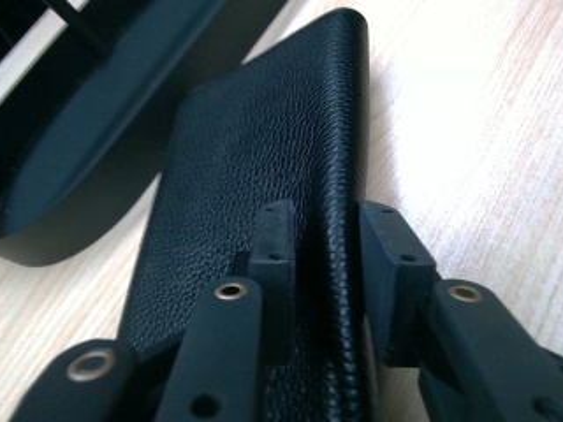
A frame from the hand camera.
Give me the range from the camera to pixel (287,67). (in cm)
15.7 cm.
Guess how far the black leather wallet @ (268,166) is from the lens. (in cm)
12.6 cm.
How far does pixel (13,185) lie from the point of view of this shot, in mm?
264 mm.
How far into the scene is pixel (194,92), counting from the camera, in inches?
7.3 in.
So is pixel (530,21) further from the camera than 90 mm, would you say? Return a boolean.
True
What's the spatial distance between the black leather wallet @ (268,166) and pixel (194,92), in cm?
8.2 cm.
